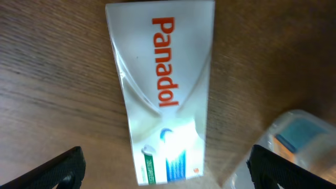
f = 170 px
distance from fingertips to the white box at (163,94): 1.3 inches
